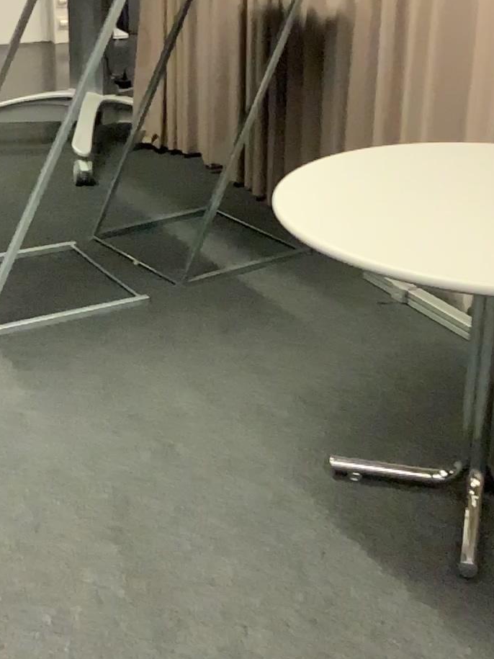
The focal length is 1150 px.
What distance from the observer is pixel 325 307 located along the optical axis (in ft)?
12.1

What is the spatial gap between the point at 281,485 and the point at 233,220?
182 centimetres

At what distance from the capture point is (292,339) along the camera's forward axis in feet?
11.4

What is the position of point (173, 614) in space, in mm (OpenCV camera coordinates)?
(-144, 560, 2309)

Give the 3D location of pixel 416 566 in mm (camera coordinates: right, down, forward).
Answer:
(360, 500, 2480)

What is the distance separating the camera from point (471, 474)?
2.64 meters

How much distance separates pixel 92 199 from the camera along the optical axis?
447cm

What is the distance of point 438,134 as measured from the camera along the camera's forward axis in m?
3.61

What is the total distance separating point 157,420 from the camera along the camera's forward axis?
304 cm

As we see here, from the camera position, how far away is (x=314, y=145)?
4.26 metres

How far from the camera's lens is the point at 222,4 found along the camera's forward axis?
189 inches

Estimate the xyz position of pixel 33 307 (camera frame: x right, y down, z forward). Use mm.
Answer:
(-680, -72, 3677)

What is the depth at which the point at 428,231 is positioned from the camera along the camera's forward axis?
228 cm
